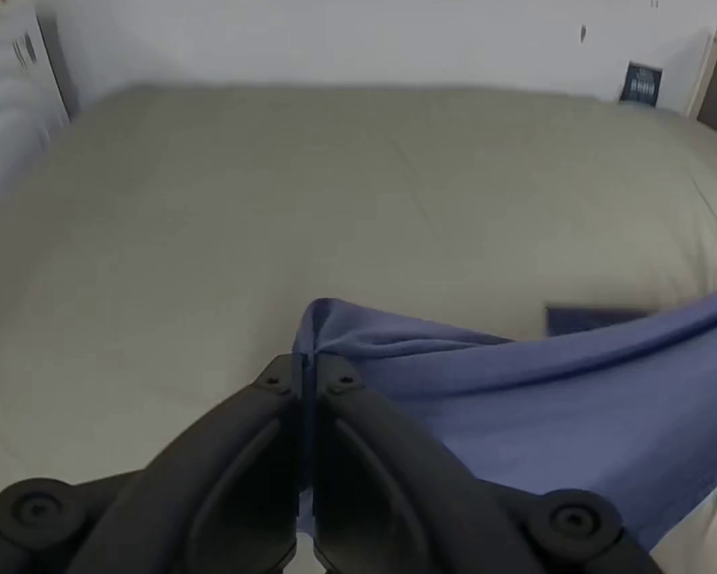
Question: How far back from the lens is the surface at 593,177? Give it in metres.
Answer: 0.651 m

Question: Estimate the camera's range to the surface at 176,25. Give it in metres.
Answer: 0.768 m

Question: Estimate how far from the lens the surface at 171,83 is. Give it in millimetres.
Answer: 898 mm

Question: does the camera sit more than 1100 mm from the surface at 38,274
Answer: Nope

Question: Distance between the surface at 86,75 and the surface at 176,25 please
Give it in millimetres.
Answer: 367 mm

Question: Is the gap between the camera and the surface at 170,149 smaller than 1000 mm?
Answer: Yep

